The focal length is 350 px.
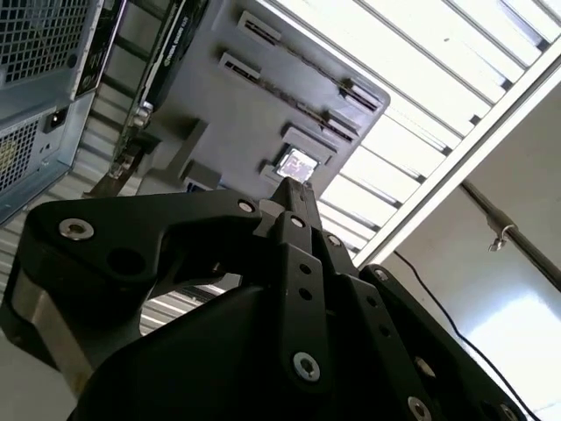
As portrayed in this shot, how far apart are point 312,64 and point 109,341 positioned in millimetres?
303

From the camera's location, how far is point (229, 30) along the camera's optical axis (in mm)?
301

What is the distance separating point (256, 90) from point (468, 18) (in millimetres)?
199

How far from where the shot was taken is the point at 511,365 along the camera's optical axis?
1.938 metres

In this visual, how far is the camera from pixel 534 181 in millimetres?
1291

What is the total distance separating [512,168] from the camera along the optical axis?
1.264m

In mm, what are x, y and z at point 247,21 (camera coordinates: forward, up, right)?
(279, 153, -26)

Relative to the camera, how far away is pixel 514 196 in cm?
132.5

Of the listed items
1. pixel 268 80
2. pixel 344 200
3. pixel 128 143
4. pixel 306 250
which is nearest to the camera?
pixel 306 250

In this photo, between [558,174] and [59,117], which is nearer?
[59,117]

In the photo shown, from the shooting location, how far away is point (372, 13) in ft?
0.985

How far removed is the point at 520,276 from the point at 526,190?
49.0cm

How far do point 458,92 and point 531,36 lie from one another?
7.2cm

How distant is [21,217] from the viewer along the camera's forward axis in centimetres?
41.3

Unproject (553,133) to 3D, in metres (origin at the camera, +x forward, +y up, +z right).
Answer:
(1.196, 0.265, 0.955)

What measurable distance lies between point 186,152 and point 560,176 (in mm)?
1513

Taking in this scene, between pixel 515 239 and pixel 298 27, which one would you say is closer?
pixel 298 27

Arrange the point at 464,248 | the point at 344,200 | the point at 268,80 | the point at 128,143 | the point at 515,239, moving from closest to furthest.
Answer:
1. the point at 128,143
2. the point at 268,80
3. the point at 344,200
4. the point at 515,239
5. the point at 464,248

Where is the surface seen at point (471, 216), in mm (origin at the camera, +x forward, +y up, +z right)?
(1390, -25, 773)

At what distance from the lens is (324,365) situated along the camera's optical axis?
64 millimetres

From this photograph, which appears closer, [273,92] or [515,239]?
[273,92]

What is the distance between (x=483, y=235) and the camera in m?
1.444

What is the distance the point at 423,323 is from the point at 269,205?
0.215 ft
